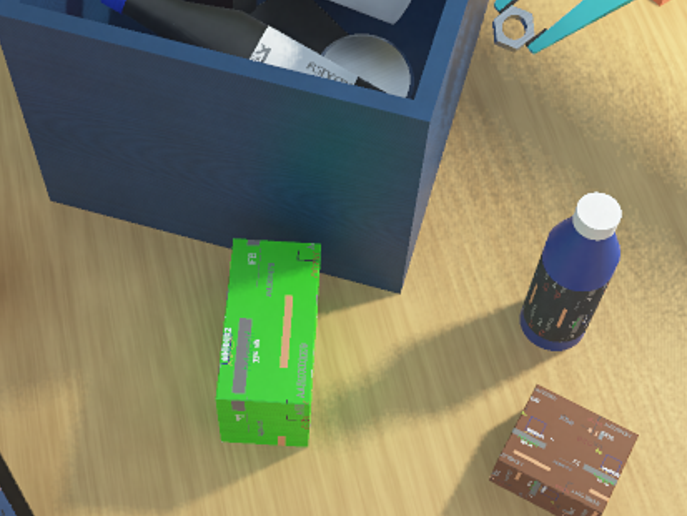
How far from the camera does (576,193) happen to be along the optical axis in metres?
0.982

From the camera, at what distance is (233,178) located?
0.852 meters

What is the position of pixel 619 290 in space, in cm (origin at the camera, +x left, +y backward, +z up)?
(-22.2, -93.4, -2.6)

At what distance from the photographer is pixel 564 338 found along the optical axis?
2.902 feet

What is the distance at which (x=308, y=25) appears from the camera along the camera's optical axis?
1.052 meters

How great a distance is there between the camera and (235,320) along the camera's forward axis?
2.681ft

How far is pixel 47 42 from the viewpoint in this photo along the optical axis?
778 millimetres

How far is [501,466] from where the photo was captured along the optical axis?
81.4 centimetres

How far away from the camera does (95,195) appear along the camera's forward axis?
928 mm

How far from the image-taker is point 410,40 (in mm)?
1059

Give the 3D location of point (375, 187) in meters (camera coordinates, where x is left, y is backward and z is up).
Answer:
(-0.022, -0.811, 0.049)
